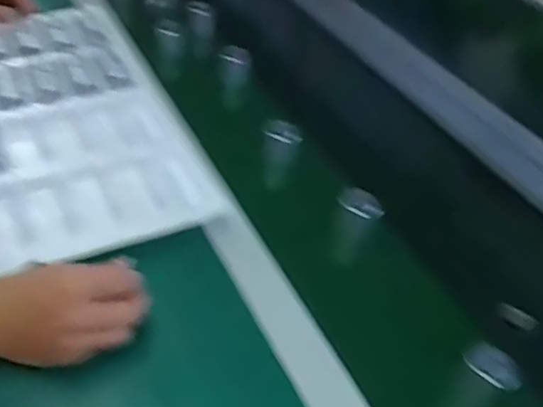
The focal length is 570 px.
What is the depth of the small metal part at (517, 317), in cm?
47.3
